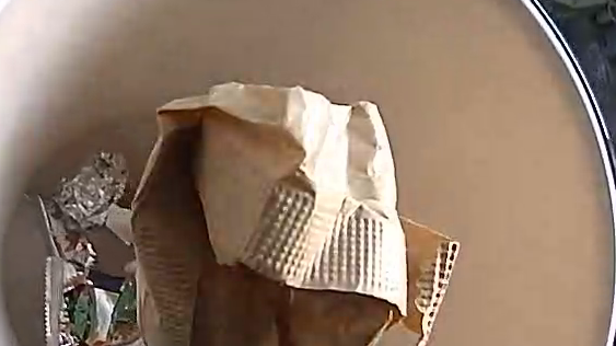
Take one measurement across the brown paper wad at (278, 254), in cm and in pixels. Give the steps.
True size ≈ 4.0 cm
Opposite edges: (140, 301), (399, 215)
Apparent size = √((399 - 140)² + (301 - 215)²) = 273 px
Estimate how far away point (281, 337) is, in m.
0.099
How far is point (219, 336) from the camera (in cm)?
10.0
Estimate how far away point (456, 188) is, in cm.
29.4
